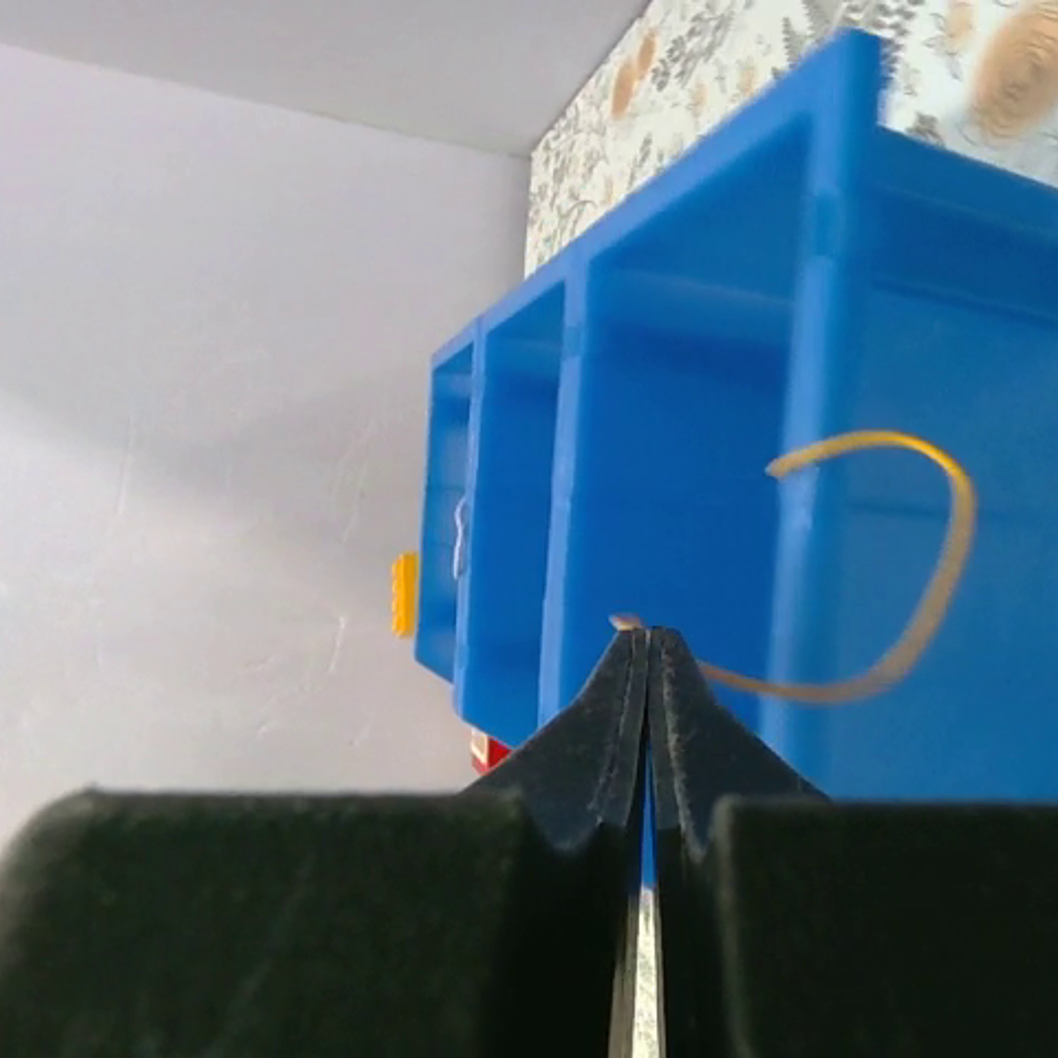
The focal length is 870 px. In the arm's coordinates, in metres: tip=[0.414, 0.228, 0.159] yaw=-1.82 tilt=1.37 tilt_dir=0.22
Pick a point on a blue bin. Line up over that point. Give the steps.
Blue bin: pixel (821, 276)
Going straight down, the gripper lands at: (825, 655)
Offset right in the image ≈ 0.015 m
Offset up in the image ≈ 0.069 m
Image right, in the arm's axes = (cos(yaw), sin(yaw)) = (cos(-1.82), sin(-1.82)) = (-0.247, -0.969)
Image up, in the arm's axes = (-sin(yaw), cos(yaw)) = (0.969, -0.247)
Move = offset right × image right + offset up × image up = 0.015 × (-0.247, -0.969) + 0.069 × (0.969, -0.247) = (0.063, -0.032) m
Target = tip + move = (0.414, 0.228) + (0.063, -0.032) = (0.477, 0.196) m
Length of the move = √(0.063² + (-0.032)²) = 0.071 m
Already lined up (within 0.02 m)? 0.071 ≥ 0.02, so no
